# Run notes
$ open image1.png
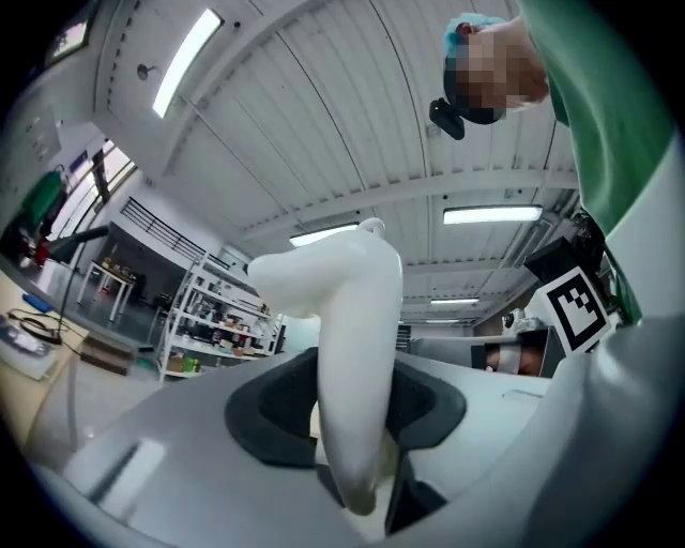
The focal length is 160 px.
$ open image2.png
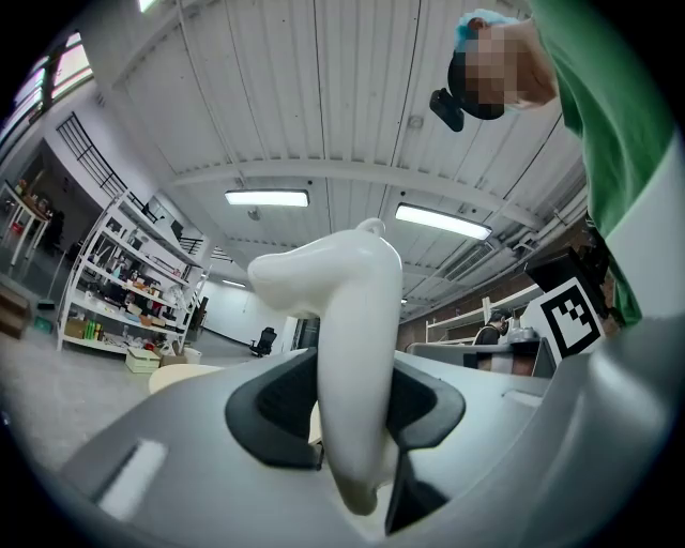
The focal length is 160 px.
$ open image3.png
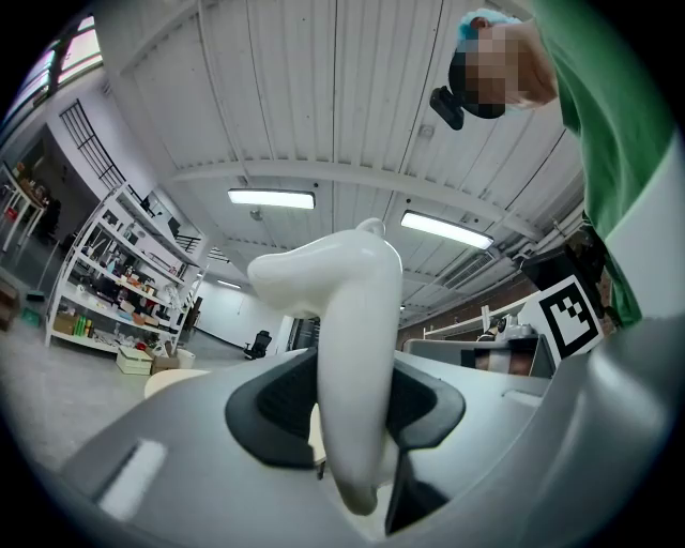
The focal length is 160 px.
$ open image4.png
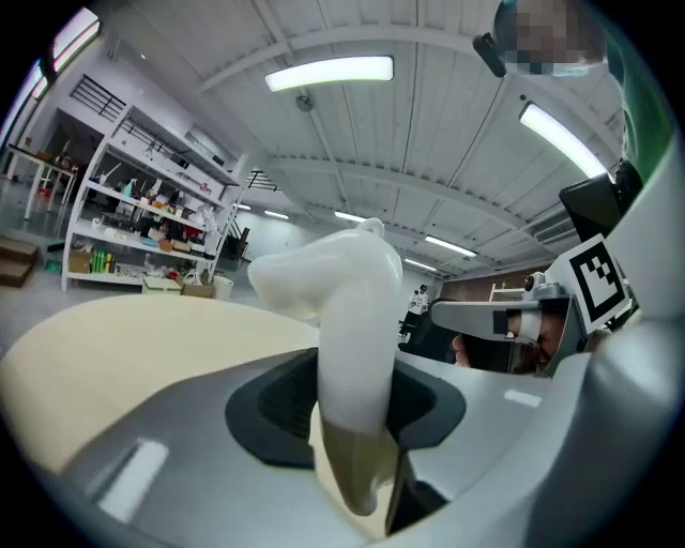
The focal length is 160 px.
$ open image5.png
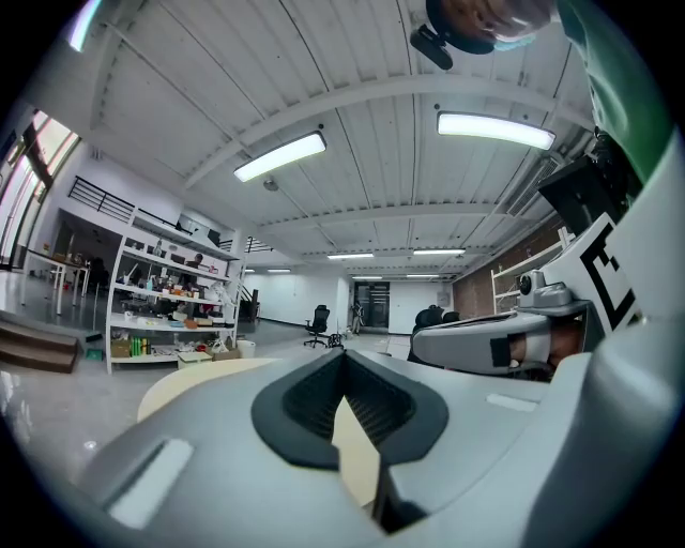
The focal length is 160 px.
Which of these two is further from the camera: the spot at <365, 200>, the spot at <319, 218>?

the spot at <319, 218>

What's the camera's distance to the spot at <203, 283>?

4.52 m

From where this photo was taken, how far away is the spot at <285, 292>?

5.85 m

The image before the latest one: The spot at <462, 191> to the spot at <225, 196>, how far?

3.76 m

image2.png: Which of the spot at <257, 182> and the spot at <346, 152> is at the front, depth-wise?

the spot at <346, 152>

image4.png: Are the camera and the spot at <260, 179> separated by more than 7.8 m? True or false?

false

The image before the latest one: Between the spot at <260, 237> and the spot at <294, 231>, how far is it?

1.36 m

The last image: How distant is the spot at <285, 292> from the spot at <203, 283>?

2.92 m

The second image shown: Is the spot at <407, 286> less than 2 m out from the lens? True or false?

false

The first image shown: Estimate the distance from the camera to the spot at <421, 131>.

1.08 m

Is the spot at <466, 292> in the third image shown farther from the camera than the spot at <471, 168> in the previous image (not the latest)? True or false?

true

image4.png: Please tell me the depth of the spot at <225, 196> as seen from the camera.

2.22 m

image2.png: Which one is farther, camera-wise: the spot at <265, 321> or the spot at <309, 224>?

the spot at <265, 321>

